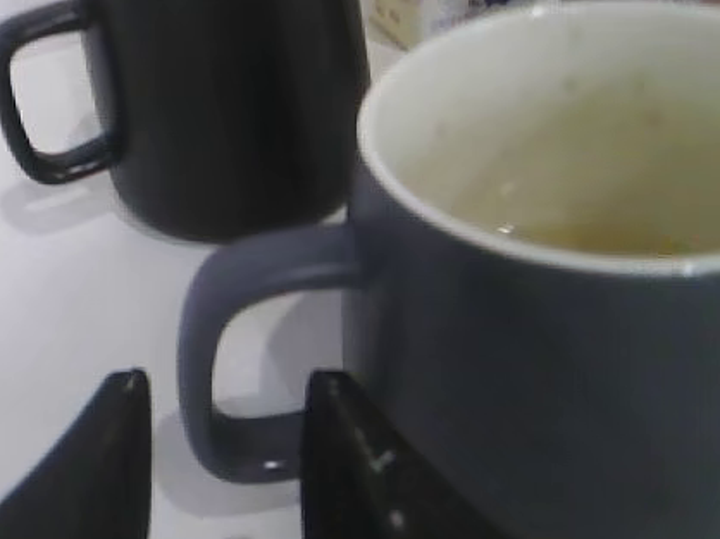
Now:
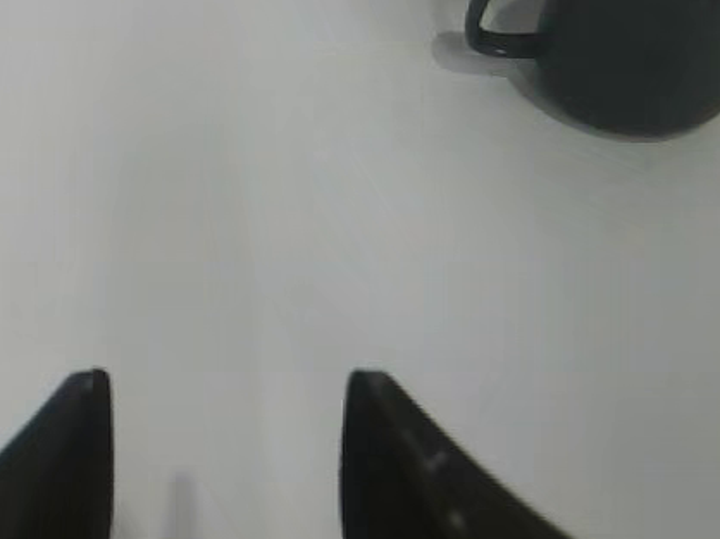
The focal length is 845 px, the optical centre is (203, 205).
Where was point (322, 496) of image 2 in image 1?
out of view
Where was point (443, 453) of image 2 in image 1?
on the gripper
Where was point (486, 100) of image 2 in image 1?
out of view
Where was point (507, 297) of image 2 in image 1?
out of view
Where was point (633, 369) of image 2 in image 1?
out of view
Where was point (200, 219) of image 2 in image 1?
out of view
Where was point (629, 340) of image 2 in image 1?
out of view
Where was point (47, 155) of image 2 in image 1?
out of view
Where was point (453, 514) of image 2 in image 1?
on the gripper
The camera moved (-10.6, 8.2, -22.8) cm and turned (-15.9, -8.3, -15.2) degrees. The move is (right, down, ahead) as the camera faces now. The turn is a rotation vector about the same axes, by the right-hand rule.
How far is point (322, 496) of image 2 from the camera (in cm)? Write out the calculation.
In image 1: out of view, so can't triangulate
Depth by eye ≈ 28.7 cm
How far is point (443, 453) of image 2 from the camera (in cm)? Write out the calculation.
In image 1: it moves with the camera, so can't triangulate
Depth by eye ≈ 9.2 cm
